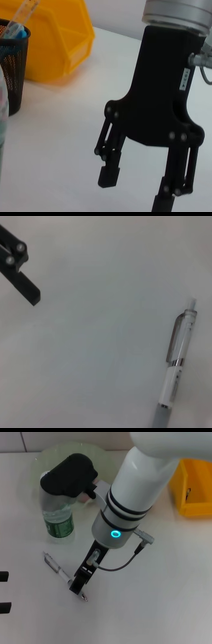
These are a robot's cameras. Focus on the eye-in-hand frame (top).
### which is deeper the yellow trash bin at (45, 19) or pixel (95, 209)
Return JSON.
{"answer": "yellow trash bin at (45, 19)"}

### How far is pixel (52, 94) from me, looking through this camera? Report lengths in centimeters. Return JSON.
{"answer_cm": 55.1}

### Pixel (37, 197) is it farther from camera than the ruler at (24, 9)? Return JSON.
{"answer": false}

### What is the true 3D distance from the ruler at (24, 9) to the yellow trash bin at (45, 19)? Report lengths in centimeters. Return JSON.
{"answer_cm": 6.2}

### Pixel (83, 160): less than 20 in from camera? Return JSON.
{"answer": true}

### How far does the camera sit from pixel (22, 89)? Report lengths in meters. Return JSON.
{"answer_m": 0.481}

